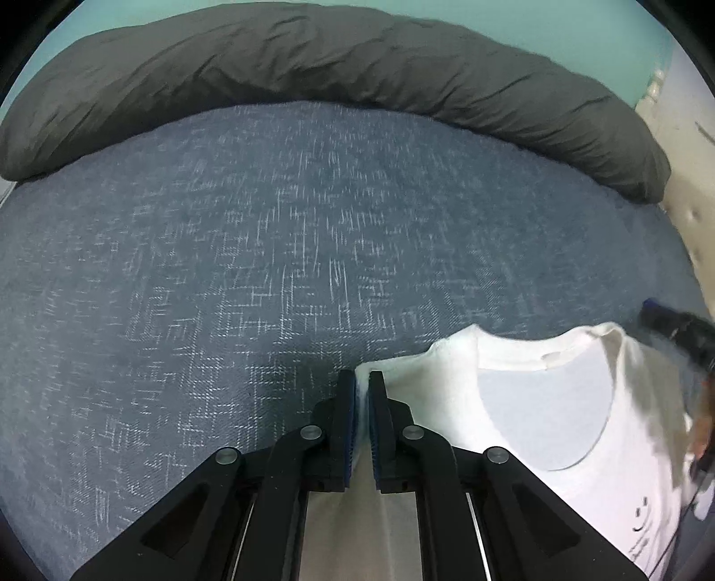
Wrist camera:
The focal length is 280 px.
For this image, determine the depth of the spot at (255, 137). Use centimeters. Digits only.
Answer: 23
Say which is more distant from the camera: the spot at (210, 212) or the spot at (436, 397).
Answer: spot at (210, 212)
i need the depth for the spot at (218, 163)
Use centimeters. Digits only.
Answer: 20
Could you estimate how far the spot at (402, 323) is from the camera? Use centimeters. Digits only.
Answer: 15
Looking at this photo, what's the depth of the spot at (212, 143)? Use centimeters. Digits only.
Answer: 22
